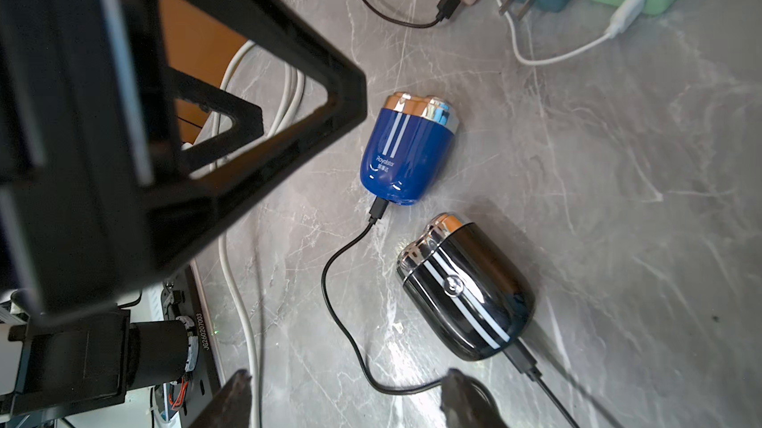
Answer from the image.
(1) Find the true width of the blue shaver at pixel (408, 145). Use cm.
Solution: 5.2 cm.
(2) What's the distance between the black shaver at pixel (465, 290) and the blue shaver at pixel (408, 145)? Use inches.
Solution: 3.6 in.
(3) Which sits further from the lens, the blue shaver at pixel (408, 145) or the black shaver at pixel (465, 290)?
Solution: The blue shaver.
